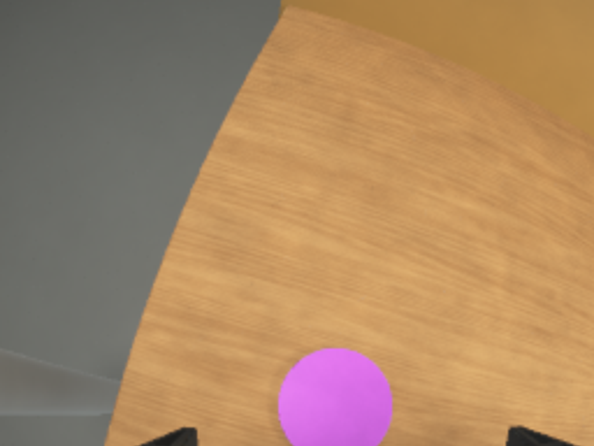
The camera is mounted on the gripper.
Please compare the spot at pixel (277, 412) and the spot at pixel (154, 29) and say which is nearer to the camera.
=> spot at pixel (277, 412)
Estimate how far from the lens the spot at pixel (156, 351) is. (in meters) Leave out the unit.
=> 0.325
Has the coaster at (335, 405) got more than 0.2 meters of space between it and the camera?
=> Yes
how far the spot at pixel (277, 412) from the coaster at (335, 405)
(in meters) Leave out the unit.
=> 0.050
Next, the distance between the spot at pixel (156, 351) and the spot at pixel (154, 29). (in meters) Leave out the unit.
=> 1.659
